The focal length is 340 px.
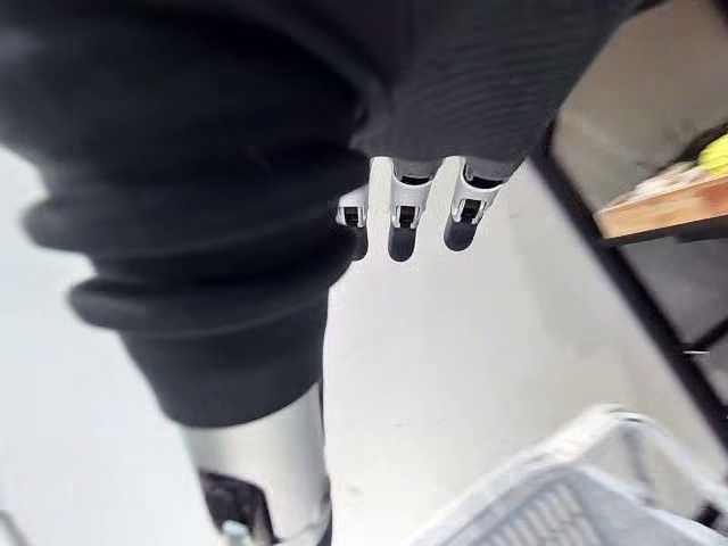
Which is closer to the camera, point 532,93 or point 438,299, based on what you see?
point 532,93

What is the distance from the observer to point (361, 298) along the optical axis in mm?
661

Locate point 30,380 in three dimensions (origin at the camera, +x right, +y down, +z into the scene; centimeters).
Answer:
(-52.1, 15.1, 54.4)

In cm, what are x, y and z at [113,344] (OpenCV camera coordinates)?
(-40.2, 9.6, 57.0)

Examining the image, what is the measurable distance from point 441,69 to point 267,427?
0.240 feet

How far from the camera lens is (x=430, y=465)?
0.608 metres

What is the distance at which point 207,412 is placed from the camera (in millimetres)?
66

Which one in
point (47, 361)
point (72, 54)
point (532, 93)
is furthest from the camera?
point (47, 361)

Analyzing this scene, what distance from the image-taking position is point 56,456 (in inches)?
20.97

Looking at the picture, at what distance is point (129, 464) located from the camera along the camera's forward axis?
0.545 metres

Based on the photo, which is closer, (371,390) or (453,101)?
(453,101)

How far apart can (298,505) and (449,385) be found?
0.591m

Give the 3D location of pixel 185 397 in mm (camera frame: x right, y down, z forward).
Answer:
(-32, 21, 64)

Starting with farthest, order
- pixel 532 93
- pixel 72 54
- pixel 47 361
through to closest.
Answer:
pixel 47 361 > pixel 532 93 > pixel 72 54

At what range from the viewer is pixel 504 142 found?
0.217 feet

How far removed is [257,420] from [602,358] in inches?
31.91

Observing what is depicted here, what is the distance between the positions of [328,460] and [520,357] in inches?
16.03

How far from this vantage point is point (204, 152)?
4.5cm

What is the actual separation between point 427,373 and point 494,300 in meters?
0.203

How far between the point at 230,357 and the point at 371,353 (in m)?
0.587

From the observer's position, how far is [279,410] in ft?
0.236

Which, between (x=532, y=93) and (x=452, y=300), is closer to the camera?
(x=532, y=93)

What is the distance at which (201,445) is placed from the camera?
78 mm
